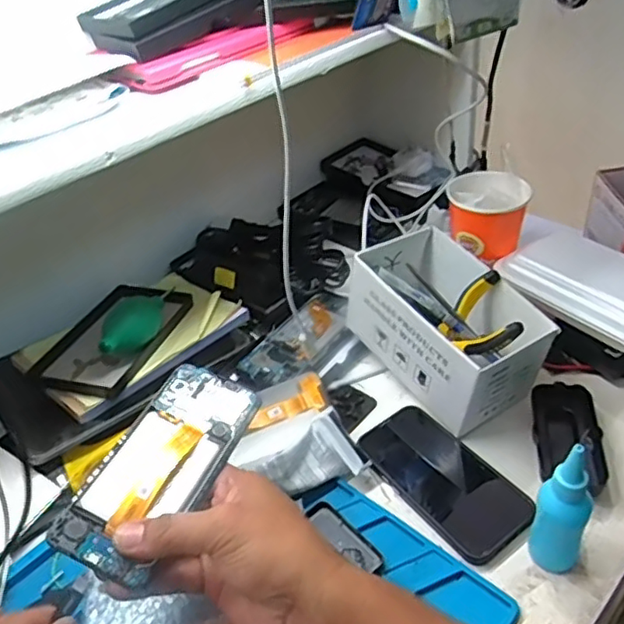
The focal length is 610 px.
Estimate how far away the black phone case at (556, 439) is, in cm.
52.3
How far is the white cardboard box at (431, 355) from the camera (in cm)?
58.6
